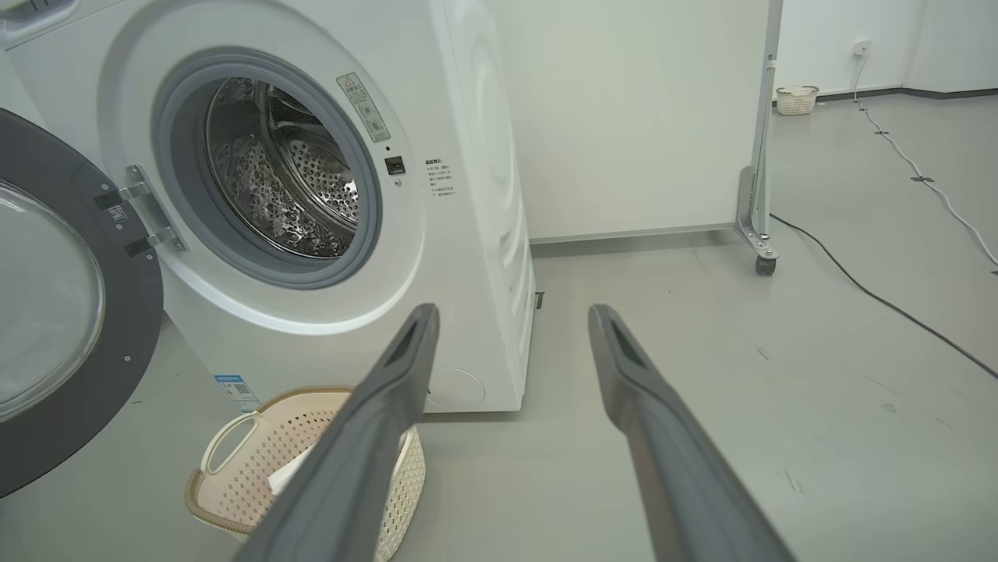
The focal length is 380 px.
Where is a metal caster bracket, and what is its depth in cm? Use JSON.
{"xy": [746, 182], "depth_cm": 100.1}
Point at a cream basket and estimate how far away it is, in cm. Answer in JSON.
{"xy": [227, 494], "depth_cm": 55.0}
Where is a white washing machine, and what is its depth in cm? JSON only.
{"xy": [285, 126], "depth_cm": 58.3}
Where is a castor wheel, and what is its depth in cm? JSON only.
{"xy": [764, 264], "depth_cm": 94.0}
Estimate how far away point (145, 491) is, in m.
0.71
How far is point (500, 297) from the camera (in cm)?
59.2
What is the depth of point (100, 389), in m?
0.50
